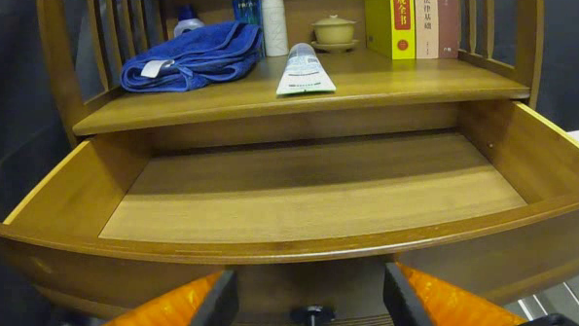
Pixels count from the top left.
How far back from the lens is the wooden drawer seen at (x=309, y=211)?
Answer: 13.4 inches
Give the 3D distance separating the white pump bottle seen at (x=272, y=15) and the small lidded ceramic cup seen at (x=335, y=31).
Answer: 4.8 inches
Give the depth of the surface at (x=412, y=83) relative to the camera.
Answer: 13.1 inches
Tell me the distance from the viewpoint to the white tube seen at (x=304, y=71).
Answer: 13.5 inches
